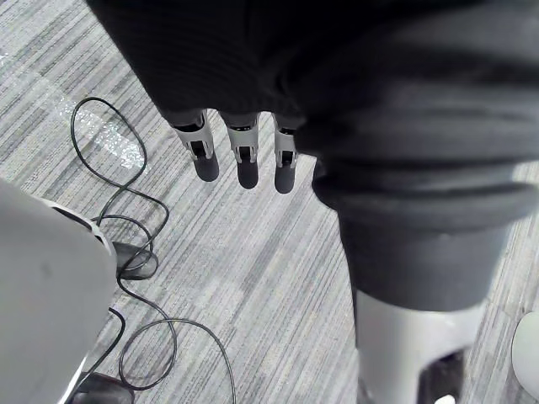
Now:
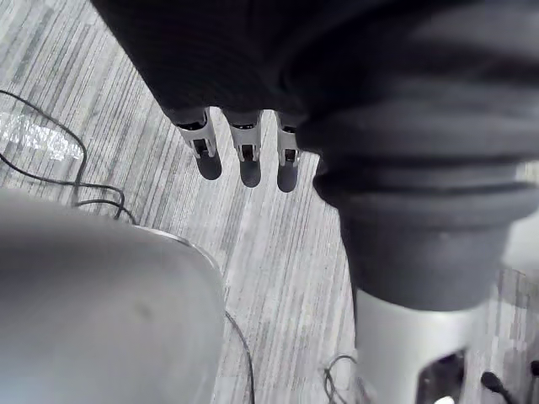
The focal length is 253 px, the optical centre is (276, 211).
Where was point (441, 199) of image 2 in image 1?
on the gripper
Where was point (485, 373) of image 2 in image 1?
out of view
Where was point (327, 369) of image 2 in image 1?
out of view
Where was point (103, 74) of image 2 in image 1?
hidden
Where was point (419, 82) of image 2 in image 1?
on the gripper
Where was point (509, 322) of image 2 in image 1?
out of view
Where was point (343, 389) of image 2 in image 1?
out of view
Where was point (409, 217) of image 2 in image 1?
on the gripper
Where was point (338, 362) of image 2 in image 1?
out of view
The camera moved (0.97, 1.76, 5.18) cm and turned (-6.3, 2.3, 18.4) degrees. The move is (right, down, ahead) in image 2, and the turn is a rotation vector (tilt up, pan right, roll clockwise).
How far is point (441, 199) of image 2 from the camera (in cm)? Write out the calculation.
In image 1: it moves with the camera, so can't triangulate
Depth by eye ≈ 5.5 cm
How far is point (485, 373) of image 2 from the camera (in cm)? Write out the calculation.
In image 1: out of view, so can't triangulate
Depth by eye ≈ 97.2 cm
